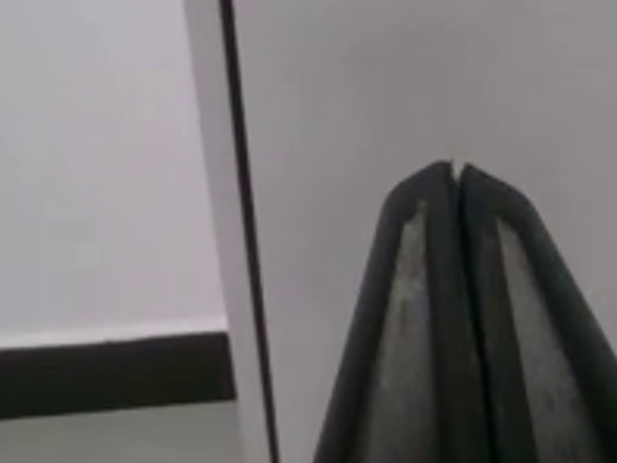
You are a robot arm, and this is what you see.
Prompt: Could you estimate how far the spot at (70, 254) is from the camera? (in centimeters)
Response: 65.2 centimeters

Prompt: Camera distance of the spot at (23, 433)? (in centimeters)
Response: 72.6 centimeters

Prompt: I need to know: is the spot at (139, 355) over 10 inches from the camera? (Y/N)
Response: Y

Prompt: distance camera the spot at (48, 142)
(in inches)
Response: 23.4 inches

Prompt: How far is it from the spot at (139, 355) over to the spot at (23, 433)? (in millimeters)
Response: 104 millimeters

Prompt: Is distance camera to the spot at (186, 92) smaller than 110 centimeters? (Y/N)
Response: Y

